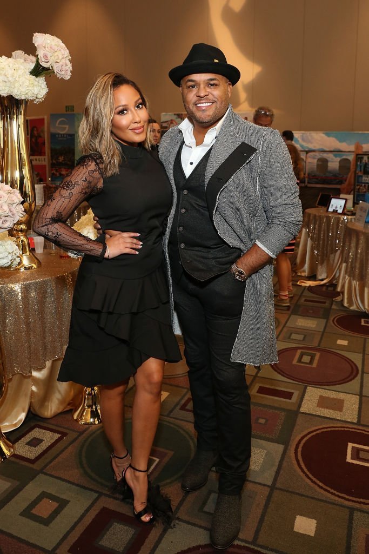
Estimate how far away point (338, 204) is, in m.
5.621
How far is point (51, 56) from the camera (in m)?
2.262
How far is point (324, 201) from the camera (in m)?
6.039
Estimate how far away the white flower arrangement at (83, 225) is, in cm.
263.5
